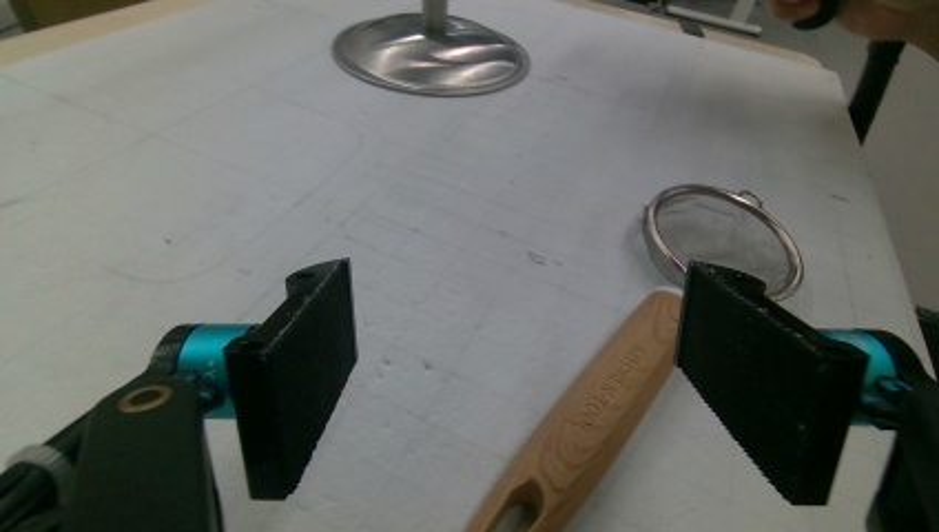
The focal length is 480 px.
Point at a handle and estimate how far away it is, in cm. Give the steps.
Location: (599, 408)
Edges: (557, 401), (620, 446)
Size in the image = √((620 − 557)² + (446 − 401)²) = 77 px
Real size ≈ 2.2 cm
Distance from the camera = focal length × real size ÷ size in the image = 480 × 2.2 ÷ 77 = 13.7 cm
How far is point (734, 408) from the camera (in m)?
0.084
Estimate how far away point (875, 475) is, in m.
0.157
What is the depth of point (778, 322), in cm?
7.4
